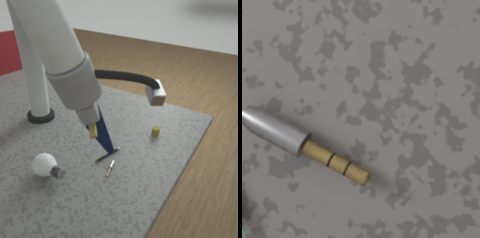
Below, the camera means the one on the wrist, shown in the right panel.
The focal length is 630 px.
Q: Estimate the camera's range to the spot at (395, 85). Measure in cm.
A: Its depth is about 25.2 cm.
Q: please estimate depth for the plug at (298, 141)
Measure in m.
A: The camera is 0.256 m from the plug at (298, 141).
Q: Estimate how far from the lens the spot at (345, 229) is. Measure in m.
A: Somewhere near 0.269 m.
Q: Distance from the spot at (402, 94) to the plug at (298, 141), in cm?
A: Roughly 4.6 cm.
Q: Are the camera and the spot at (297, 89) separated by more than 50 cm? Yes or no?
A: No.
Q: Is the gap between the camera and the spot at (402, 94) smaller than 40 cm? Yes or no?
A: Yes.
